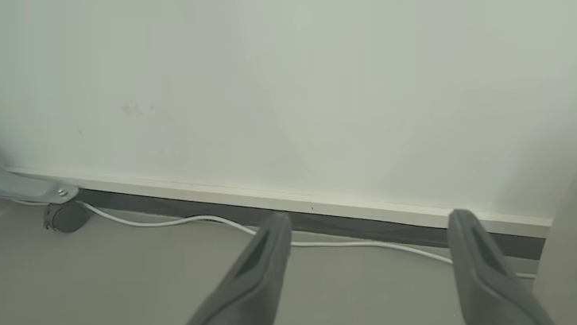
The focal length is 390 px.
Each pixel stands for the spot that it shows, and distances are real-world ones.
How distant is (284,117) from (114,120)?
295mm

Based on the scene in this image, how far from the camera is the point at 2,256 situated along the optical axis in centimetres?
76.3

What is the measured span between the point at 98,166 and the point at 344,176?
1.519ft

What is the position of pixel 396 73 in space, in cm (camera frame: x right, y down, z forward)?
(12.0, -10.1, 43.4)

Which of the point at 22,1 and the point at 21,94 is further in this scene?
the point at 21,94

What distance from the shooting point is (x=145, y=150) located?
2.259ft

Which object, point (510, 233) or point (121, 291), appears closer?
point (510, 233)

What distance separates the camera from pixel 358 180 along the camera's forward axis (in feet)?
1.812

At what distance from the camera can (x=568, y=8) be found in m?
0.325

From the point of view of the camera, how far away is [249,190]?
0.654 m

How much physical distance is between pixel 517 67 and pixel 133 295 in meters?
0.599

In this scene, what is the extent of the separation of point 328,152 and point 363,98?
0.102m

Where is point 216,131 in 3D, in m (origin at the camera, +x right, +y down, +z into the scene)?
(-0.102, -0.044, 0.600)

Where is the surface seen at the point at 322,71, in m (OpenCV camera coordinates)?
(0.040, -0.107, 0.471)

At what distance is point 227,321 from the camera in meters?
0.078

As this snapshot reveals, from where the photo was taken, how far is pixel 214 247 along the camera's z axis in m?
0.662

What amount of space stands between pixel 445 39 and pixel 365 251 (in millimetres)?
332

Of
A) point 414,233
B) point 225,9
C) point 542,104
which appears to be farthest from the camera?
point 414,233

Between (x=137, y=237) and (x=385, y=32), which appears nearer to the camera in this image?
(x=385, y=32)

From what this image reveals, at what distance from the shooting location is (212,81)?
0.546 metres

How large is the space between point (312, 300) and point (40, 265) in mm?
480

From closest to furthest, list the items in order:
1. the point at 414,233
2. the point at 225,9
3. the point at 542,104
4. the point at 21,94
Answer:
the point at 542,104 → the point at 225,9 → the point at 414,233 → the point at 21,94

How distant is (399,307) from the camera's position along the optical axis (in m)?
0.493
